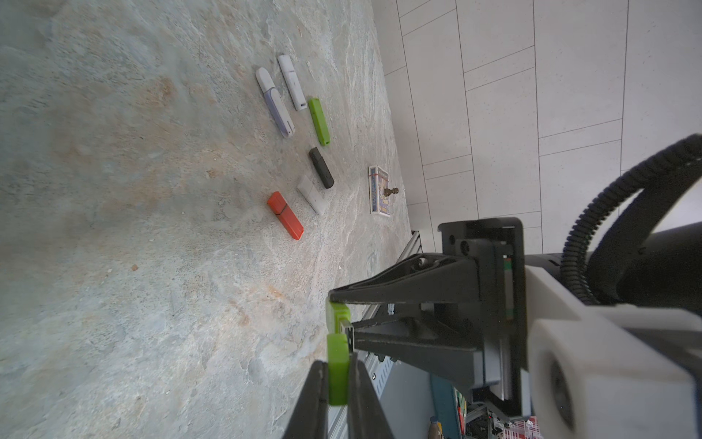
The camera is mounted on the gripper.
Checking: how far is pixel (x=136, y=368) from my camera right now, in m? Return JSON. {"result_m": 0.148}
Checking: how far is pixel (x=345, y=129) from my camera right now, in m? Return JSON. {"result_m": 0.398}
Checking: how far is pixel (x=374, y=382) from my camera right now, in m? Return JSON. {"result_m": 0.396}
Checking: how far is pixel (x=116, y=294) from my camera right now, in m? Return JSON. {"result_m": 0.143}
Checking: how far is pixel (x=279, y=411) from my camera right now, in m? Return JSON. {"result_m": 0.238}
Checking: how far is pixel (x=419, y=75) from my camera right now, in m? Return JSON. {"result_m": 0.591}
